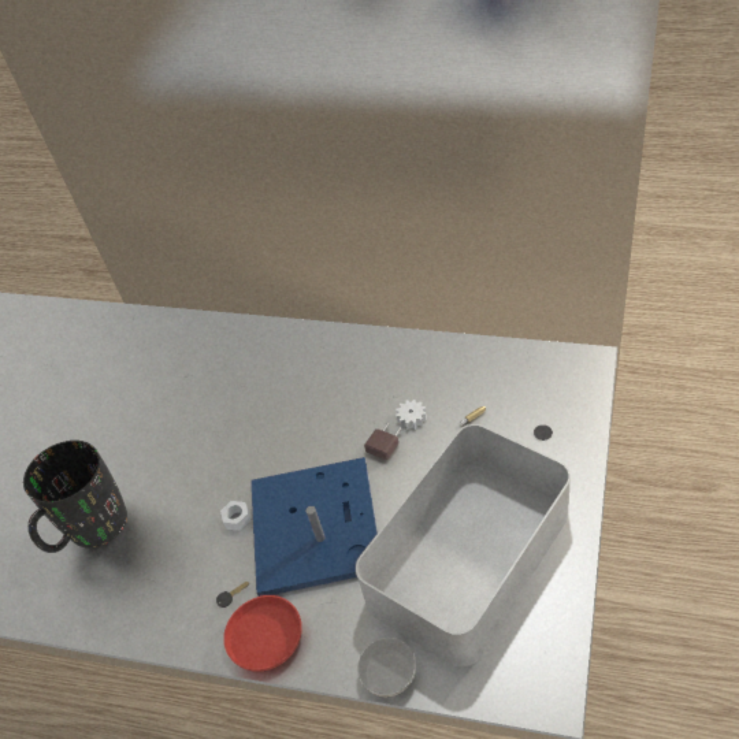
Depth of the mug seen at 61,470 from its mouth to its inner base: 0.114 m
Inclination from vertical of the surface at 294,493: 90 deg
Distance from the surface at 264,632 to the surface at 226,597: 0.071 m
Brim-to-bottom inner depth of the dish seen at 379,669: 0.016 m
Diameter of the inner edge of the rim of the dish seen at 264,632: 0.085 m
